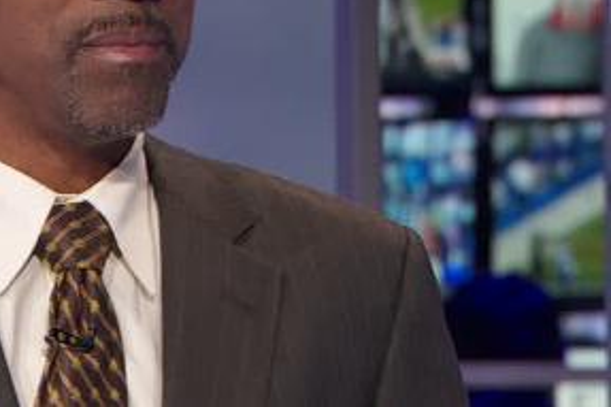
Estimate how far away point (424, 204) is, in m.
9.39
